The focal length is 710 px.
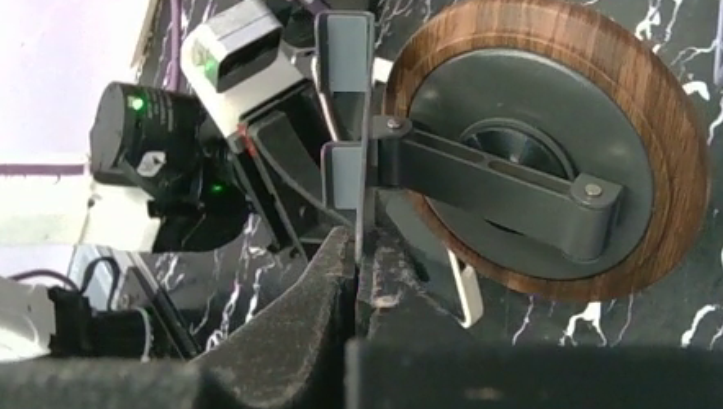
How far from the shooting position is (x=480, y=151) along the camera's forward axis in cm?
17.6

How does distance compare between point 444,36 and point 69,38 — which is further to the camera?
point 69,38

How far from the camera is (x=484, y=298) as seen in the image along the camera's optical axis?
16.82 inches

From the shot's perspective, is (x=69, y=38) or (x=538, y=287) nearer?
(x=538, y=287)

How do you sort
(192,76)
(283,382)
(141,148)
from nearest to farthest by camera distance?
(283,382) < (192,76) < (141,148)

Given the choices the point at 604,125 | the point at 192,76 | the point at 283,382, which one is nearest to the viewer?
the point at 283,382

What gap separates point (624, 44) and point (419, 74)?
0.05 metres

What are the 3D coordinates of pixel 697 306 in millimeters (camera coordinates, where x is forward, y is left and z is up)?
(324, -157, -47)

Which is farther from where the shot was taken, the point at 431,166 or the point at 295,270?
the point at 295,270

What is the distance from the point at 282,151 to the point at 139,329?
44.9 centimetres

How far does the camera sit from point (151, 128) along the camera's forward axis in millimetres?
434

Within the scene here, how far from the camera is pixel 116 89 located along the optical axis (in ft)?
1.43

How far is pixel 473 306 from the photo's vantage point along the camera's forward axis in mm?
425

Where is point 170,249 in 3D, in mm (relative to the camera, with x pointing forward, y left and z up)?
(529, 138, -32)

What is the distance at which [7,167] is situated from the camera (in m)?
0.47

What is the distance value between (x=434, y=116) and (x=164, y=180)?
315 mm

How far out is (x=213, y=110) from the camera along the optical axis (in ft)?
1.31

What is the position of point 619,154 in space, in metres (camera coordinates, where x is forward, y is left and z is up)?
(0.163, -0.061, 0.012)

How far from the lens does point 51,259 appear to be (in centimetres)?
100.8

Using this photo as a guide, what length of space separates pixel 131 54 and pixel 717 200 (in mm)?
761

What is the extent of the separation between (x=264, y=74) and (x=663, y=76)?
28.0cm

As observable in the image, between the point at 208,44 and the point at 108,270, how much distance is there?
579mm

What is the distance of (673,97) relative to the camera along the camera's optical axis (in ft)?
0.51
